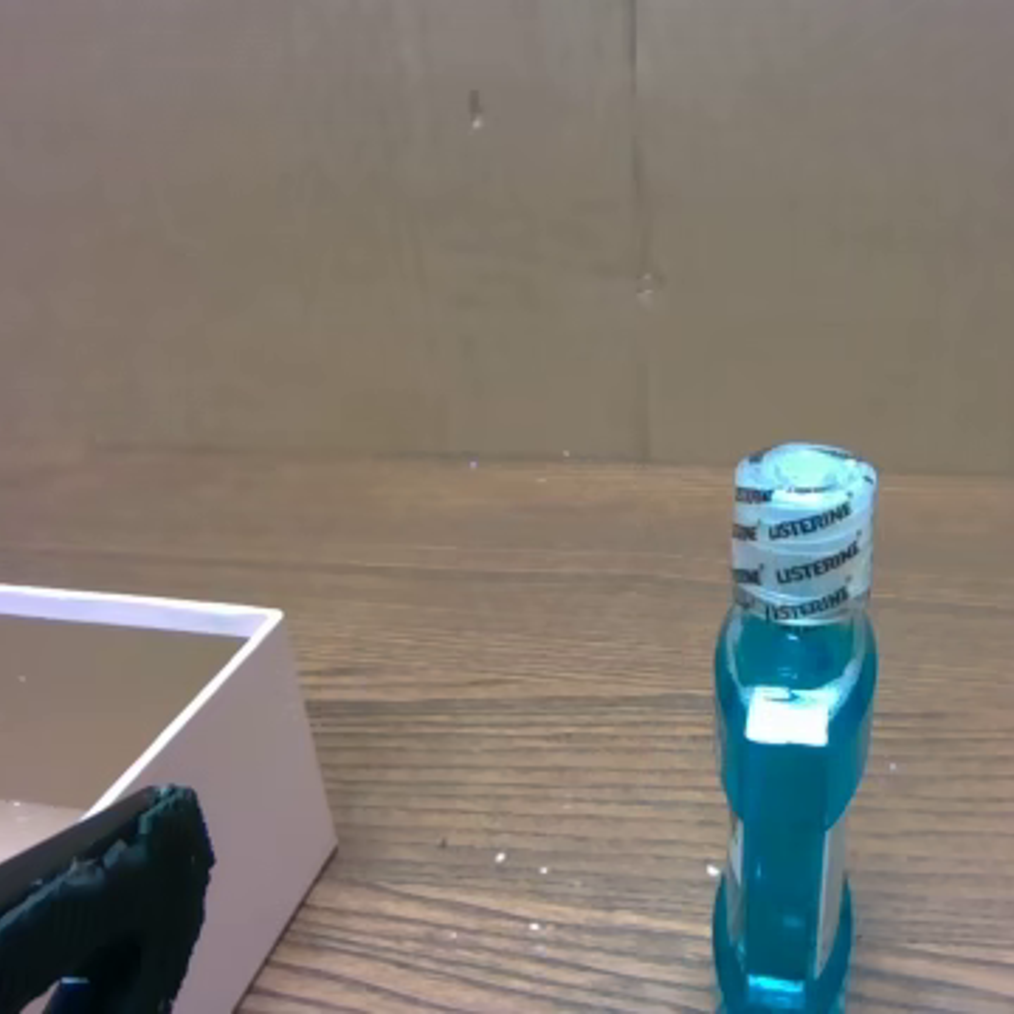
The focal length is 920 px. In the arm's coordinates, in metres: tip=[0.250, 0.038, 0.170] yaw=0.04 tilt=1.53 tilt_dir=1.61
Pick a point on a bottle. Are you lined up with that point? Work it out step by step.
Bottle: at (795, 637)
Where the gripper would land if lowered straight down: below the image
Gap right in the image ≈ 0.035 m
Gap up in the image ≈ 0.094 m
Image right, in the arm's axes = (cos(yaw), sin(yaw)) = (cos(0.04), sin(0.04)) = (0.999, 0.040)
Image up, in the arm's axes = (-sin(yaw), cos(yaw)) = (-0.040, 0.999)
Move = gap right * image right + gap up * image up = 0.035 * (0.999, 0.040) + 0.094 * (-0.040, 0.999) = (0.031, 0.095) m
Goal = tip + move = (0.250, 0.038) + (0.031, 0.095) = (0.281, 0.133) m
Length of the move = sqrt(0.031^2 + 0.095^2) = 0.100 m
Lined up (within 0.02 m)? 0.100 >= 0.02, so no
